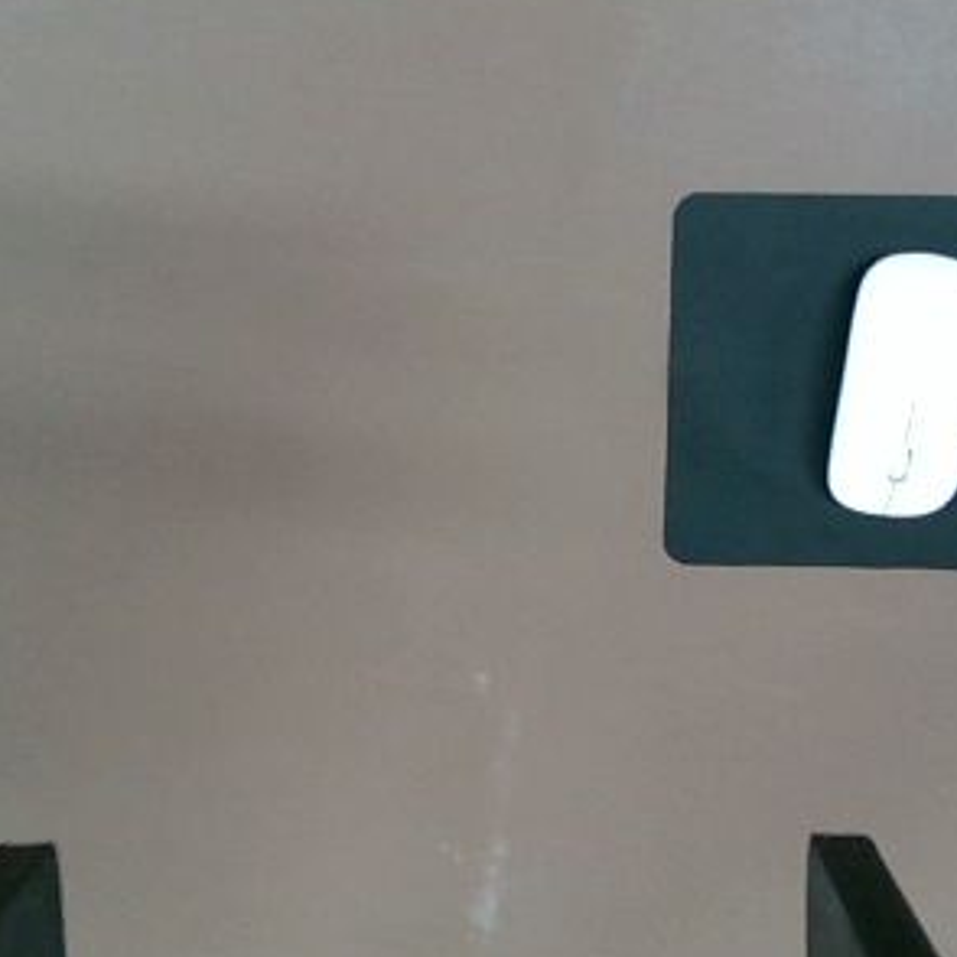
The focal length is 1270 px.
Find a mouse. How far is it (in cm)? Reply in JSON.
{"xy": [919, 346], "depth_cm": 52.2}
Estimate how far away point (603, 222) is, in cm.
52.9
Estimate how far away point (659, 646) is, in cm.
57.3
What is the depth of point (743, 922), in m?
0.606
